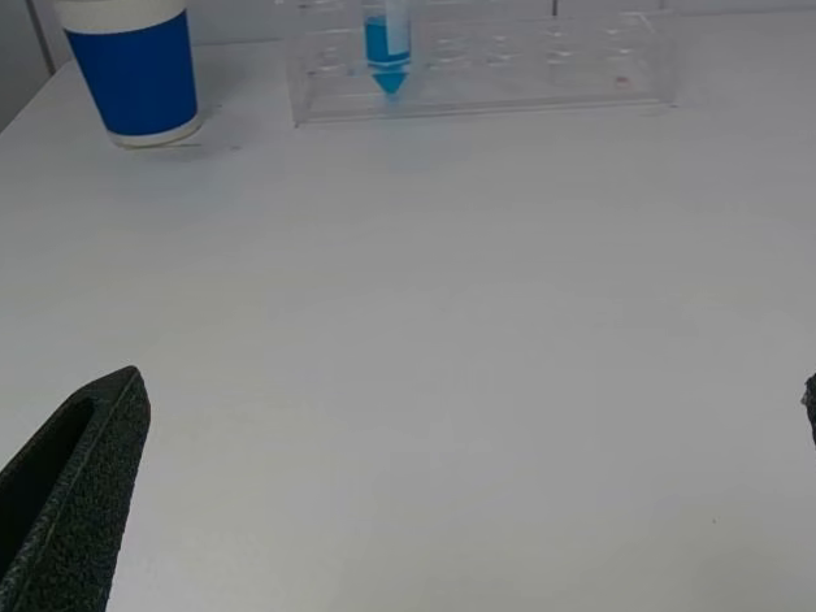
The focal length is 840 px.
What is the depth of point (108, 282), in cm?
40.2
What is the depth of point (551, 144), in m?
0.48
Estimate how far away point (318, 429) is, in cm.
31.6
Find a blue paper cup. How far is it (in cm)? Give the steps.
Pixel: (126, 22)
Edge pixels: (80, 63), (188, 41)
Apparent span = sqrt((188 - 80)^2 + (63 - 41)^2) = 110 px
Real span: about 6.4 cm
Distance = focal length * real span / apparent span = 840 * 6.4 / 110 = 48.9 cm
